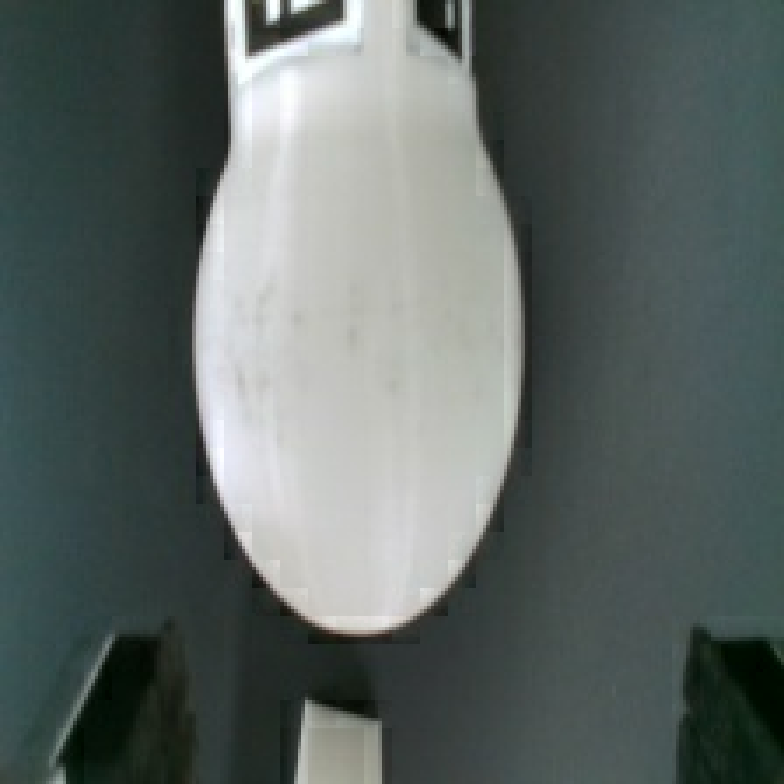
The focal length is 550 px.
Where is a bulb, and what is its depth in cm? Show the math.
Position in the image: (358, 337)
Endpoints: (197, 316), (519, 316)
Size in pixels = 519 - 197 = 322 px
Physical size: about 5.5 cm
Depth = focal length * physical size / size in pixels = 550 * 5.5 / 322 = 9.4 cm
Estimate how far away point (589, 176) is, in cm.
13.6
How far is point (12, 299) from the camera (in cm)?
13.1
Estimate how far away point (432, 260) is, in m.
0.090
